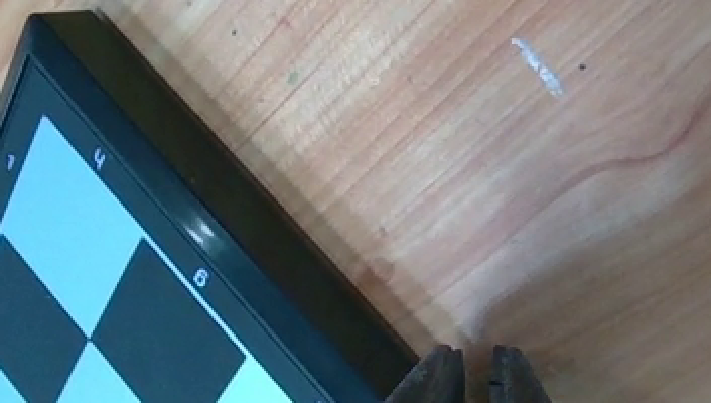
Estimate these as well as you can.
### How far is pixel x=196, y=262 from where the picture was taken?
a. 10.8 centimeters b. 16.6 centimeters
b.

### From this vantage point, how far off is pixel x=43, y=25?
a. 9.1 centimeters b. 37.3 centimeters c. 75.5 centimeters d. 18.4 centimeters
d.

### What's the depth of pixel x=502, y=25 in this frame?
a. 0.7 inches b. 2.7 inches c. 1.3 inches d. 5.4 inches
d.

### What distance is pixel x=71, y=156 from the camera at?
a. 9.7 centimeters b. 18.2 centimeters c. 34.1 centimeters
b.

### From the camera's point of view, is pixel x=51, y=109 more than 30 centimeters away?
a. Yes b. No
b.

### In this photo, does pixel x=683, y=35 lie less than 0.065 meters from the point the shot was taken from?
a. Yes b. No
b.

